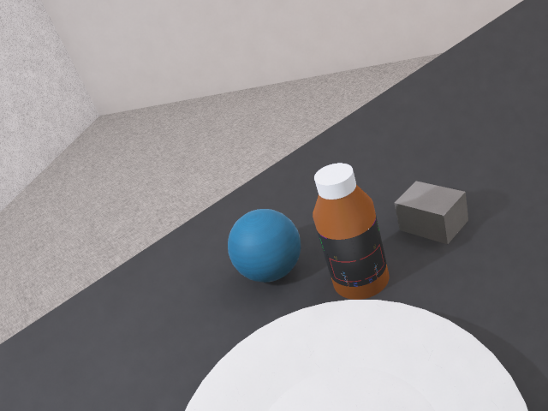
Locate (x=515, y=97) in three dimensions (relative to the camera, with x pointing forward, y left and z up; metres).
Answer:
(0.646, -0.292, 0.131)

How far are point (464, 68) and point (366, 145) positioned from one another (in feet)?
0.719

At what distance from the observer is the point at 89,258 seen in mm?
2454

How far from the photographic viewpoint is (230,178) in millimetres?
2694

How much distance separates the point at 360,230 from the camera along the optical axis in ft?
1.340

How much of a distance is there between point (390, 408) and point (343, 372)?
1.75 inches

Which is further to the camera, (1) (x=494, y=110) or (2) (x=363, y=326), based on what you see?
(1) (x=494, y=110)

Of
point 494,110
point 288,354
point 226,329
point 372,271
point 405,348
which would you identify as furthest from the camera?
point 494,110

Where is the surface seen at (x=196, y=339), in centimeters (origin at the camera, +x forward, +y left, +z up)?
(46.2, 6.7, -11.6)

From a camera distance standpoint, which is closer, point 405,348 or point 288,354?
point 405,348

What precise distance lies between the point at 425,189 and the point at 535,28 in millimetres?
464

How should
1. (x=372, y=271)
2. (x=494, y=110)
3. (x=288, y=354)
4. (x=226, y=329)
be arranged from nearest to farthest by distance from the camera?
1. (x=288, y=354)
2. (x=372, y=271)
3. (x=226, y=329)
4. (x=494, y=110)

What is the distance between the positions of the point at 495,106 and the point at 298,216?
0.282 metres

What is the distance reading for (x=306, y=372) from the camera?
39.4 centimetres

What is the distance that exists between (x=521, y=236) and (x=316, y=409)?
229 mm

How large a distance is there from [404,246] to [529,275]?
10.7 cm

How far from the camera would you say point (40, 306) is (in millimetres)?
2246

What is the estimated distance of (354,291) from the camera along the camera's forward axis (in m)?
0.442

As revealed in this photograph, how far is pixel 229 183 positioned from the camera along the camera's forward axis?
265.4 cm

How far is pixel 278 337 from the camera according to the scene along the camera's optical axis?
16.16 inches

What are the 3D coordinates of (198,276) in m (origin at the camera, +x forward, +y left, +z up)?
(0.533, 0.076, -0.071)

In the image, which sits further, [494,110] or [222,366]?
[494,110]

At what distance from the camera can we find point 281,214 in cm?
48.0
